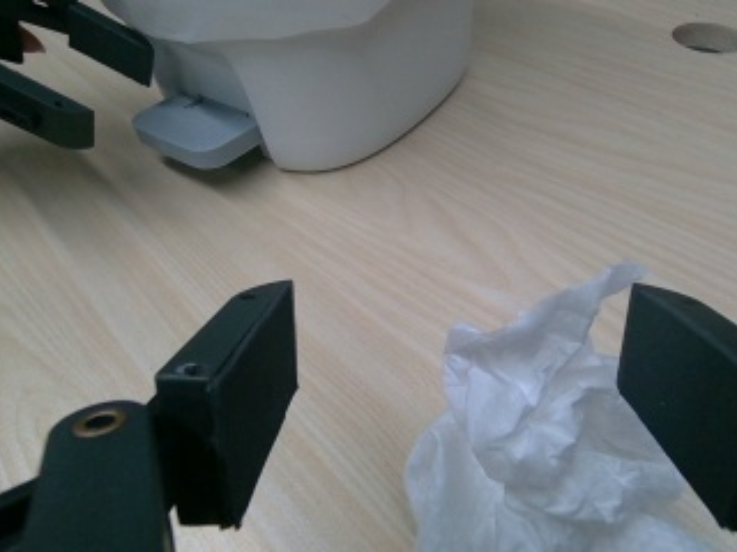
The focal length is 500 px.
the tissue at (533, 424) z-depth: 125 millimetres.
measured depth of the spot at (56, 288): 243 millimetres.
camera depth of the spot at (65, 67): 398 millimetres.
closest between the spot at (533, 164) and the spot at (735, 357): The spot at (735, 357).
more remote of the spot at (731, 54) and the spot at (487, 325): The spot at (731, 54).
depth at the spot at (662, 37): 339 millimetres.
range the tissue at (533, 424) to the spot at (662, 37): 343 millimetres.
